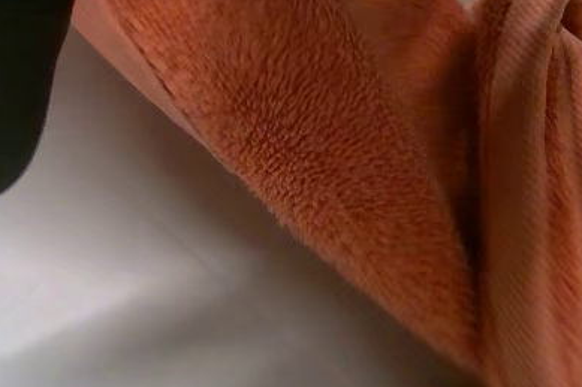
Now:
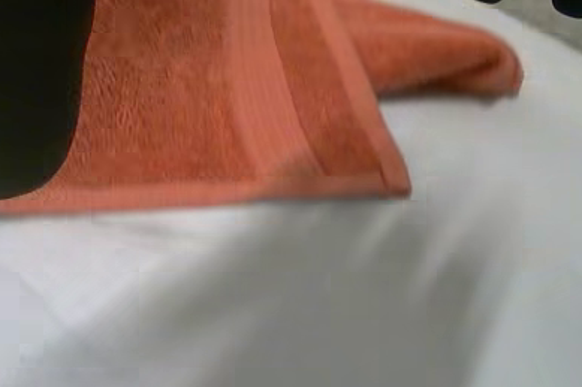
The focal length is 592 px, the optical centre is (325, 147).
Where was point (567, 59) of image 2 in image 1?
out of view
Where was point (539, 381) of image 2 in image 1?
out of view
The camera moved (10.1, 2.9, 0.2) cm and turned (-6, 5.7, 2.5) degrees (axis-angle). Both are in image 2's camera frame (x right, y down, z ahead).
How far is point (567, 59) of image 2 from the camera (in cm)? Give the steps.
Match in image 1: out of view, so can't triangulate
Estimated depth ≈ 54.3 cm
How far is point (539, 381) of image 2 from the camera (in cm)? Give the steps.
Match in image 1: out of view, so can't triangulate
Estimated depth ≈ 20.0 cm
